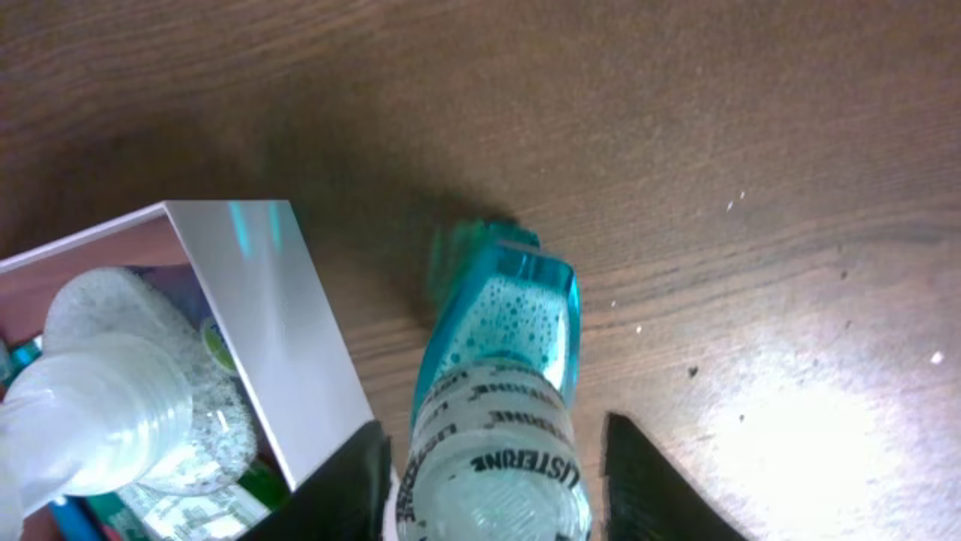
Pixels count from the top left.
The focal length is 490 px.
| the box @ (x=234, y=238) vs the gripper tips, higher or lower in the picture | higher |
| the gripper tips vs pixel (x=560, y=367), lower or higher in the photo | lower |
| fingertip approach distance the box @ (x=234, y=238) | 10 cm |
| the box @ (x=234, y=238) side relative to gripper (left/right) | left |
